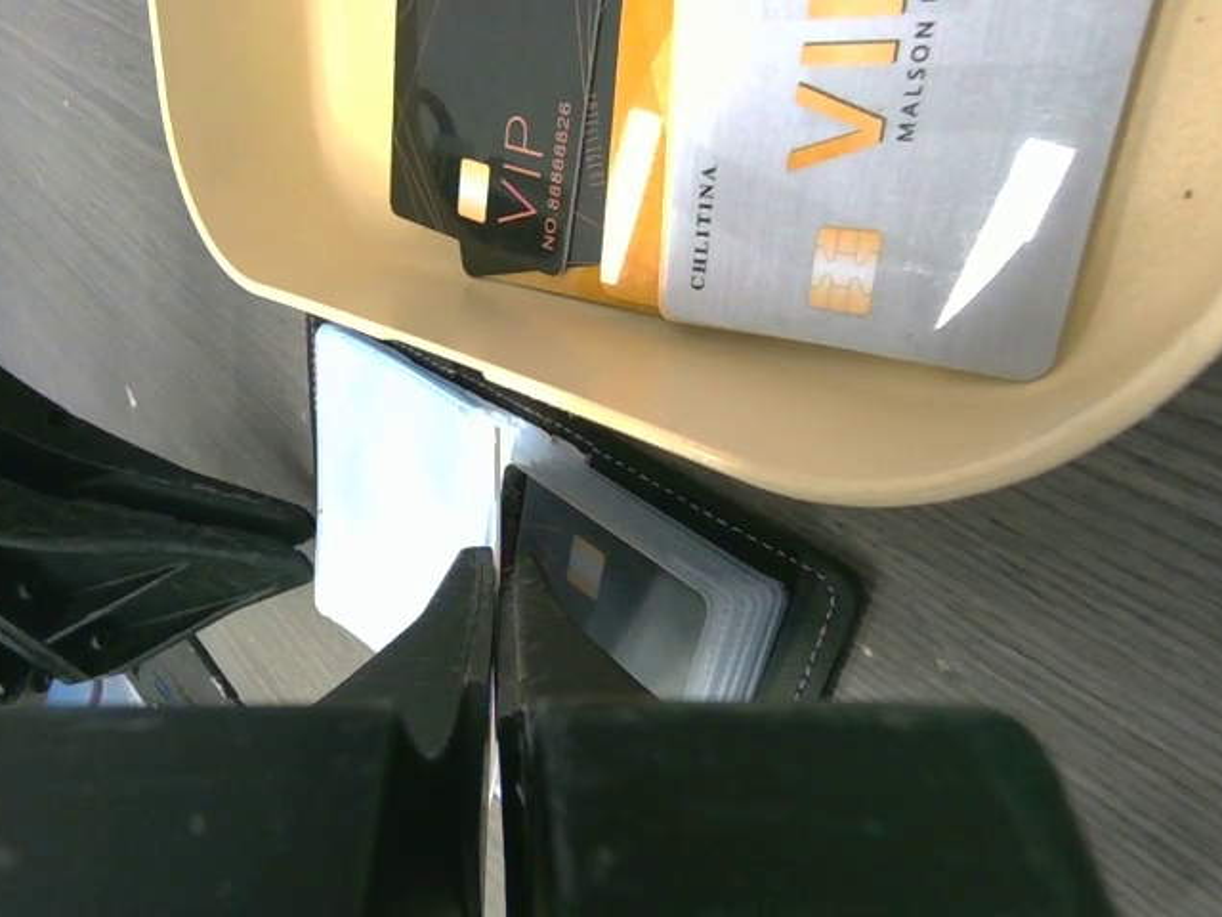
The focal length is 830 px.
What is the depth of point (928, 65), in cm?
9.4
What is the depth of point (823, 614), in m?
0.131
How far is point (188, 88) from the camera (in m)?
0.175
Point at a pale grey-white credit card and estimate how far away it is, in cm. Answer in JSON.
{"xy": [894, 125], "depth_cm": 9.8}
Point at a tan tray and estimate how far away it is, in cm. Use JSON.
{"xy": [827, 425], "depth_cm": 9.6}
